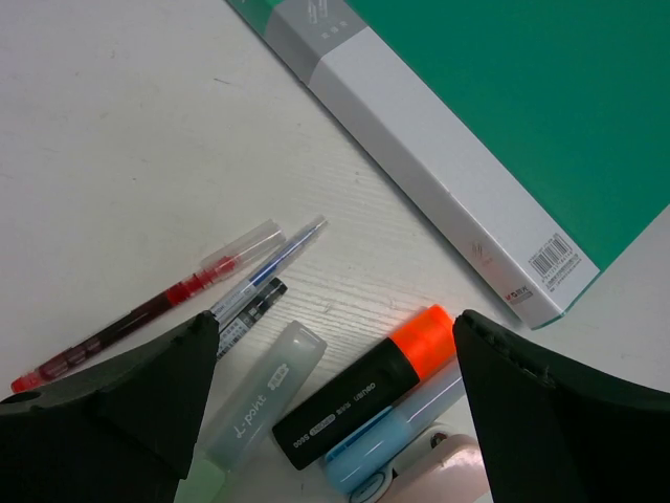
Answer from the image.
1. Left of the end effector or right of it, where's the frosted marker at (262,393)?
left
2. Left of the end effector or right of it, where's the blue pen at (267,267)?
left
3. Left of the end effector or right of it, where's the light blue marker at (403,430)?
right
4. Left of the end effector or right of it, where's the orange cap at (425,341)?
right
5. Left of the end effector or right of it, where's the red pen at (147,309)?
left
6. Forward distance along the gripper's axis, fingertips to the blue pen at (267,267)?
about 5.5 centimeters
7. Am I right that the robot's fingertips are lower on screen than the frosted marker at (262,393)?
no
